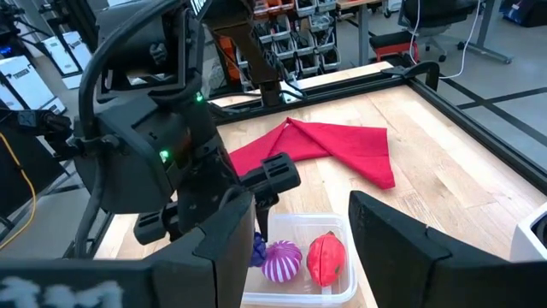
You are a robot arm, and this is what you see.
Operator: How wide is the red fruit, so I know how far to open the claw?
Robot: 5.5 centimetres.
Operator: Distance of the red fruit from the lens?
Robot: 33.8 centimetres.
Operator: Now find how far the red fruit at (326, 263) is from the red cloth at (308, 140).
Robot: 32.0 centimetres.
